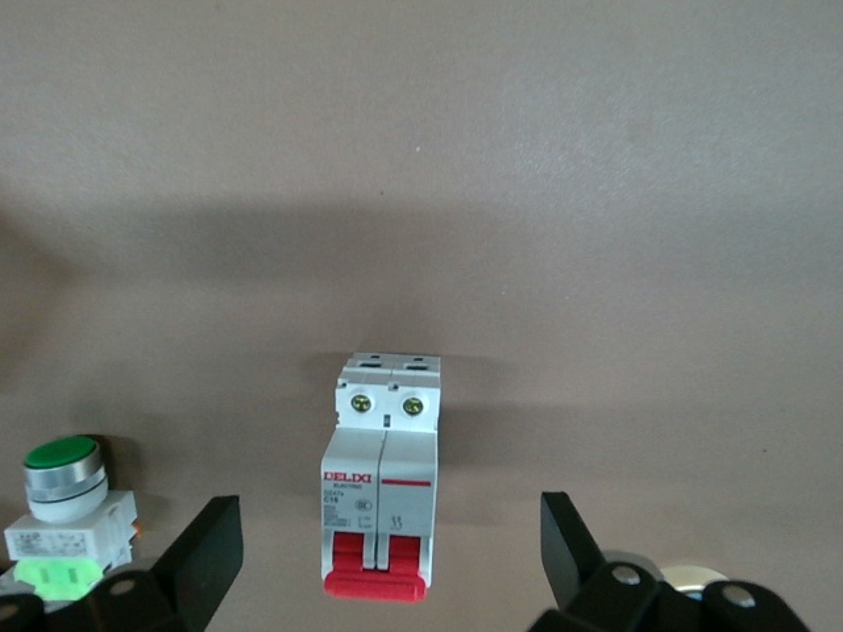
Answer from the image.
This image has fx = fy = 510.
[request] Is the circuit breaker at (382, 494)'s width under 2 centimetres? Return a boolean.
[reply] False
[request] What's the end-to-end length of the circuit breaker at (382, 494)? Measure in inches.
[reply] Around 3.5 inches.
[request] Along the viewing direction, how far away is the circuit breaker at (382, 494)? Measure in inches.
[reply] Around 6.3 inches.
